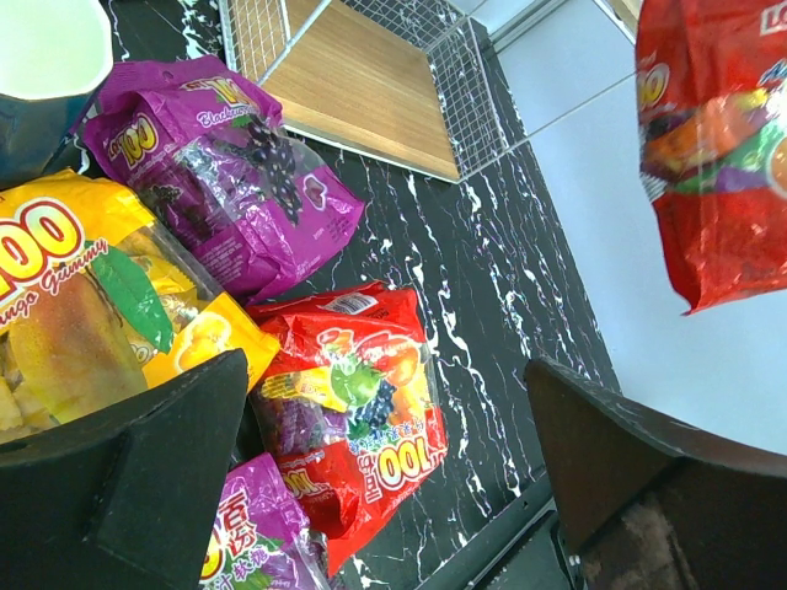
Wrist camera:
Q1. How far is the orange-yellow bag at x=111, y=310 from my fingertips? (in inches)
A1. 5.9 in

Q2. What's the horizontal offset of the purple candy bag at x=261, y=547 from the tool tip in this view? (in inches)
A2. 2.7 in left

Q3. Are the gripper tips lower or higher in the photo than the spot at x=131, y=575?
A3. higher

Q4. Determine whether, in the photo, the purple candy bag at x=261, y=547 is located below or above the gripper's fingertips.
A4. below

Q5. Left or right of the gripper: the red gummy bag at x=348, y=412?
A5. left

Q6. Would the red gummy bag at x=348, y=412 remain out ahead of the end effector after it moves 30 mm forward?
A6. yes

